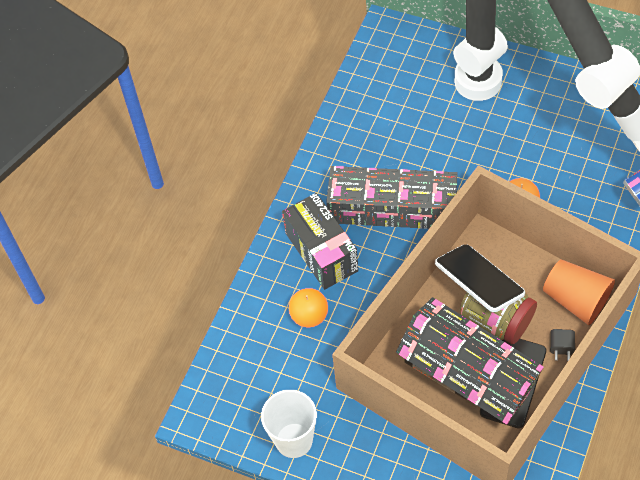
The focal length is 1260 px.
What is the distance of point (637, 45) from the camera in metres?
2.153

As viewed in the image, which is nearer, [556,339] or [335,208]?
[556,339]

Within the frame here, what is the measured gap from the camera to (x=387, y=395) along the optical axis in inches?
71.94

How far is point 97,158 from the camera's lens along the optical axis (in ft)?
9.654

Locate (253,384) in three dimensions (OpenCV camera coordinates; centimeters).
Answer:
(-10.3, 22.4, 195.4)

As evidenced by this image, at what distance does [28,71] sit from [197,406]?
89.9 cm

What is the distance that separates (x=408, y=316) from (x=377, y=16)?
24.68 inches

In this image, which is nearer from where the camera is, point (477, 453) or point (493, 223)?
point (477, 453)

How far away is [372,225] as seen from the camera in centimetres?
208.8

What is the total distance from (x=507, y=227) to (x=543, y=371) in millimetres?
259

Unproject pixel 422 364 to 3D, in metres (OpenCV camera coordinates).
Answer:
(0.150, 0.183, 1.847)

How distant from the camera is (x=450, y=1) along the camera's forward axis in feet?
7.371

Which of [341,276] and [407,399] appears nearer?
[407,399]

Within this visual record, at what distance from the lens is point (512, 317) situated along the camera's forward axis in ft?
6.220

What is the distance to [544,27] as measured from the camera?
220.7 cm

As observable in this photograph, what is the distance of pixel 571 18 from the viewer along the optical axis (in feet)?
5.830

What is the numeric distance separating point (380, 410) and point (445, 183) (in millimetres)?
397
